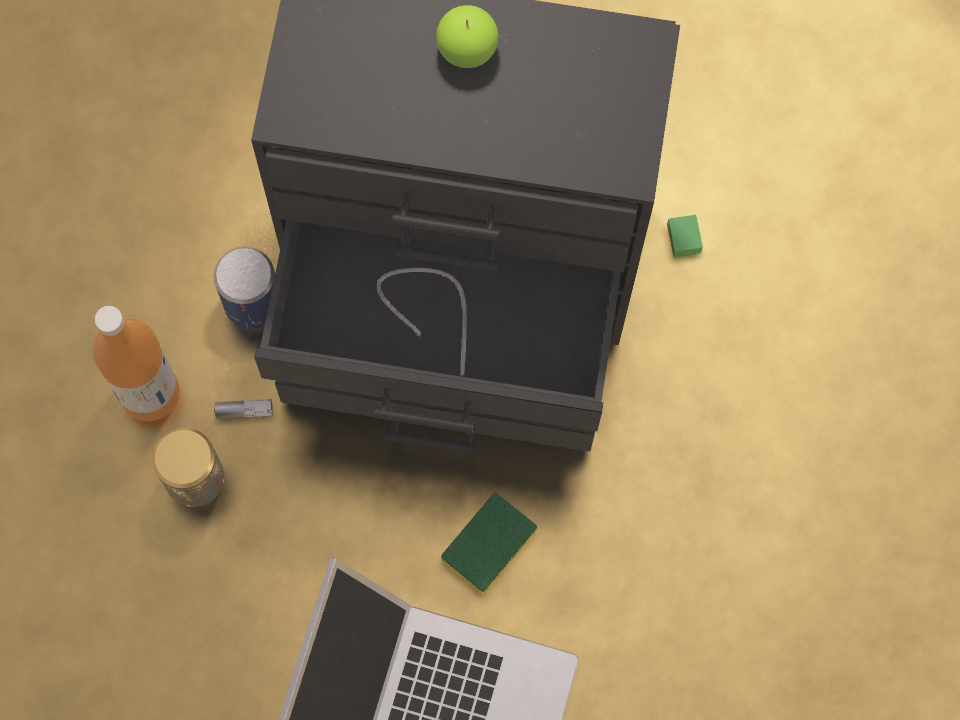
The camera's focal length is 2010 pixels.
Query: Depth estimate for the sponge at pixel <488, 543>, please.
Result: 2.44 meters
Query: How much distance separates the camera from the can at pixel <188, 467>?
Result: 2.38 meters
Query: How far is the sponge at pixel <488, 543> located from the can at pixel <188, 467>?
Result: 0.37 meters
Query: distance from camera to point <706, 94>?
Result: 2.64 meters
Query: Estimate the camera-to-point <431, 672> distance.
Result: 2.41 meters
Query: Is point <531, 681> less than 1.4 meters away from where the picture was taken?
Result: No
